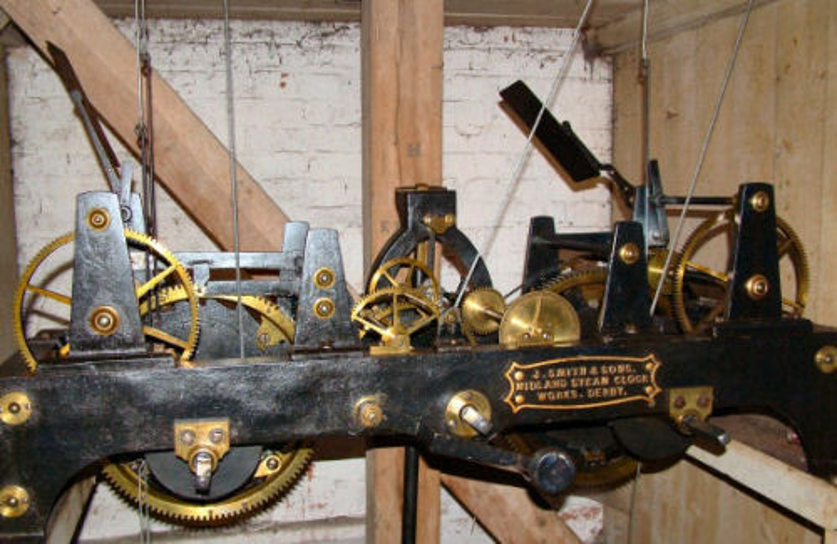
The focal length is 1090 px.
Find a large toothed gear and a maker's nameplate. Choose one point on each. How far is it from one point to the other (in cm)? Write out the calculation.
Large toothed gear: at (265, 466), depth ≈ 168.9 cm
Maker's nameplate: at (581, 382), depth ≈ 159.0 cm
Offset across the image ≈ 49.5 cm
Depth offset = 168.9 − 159.0 = 9.9 cm
Straight-line distance = √(offset across the image² + depth offset²) = √(49.5² + 9.9²) = 50.5 cm
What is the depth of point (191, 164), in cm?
190.0
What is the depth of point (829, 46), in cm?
193.5
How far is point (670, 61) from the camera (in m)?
2.43
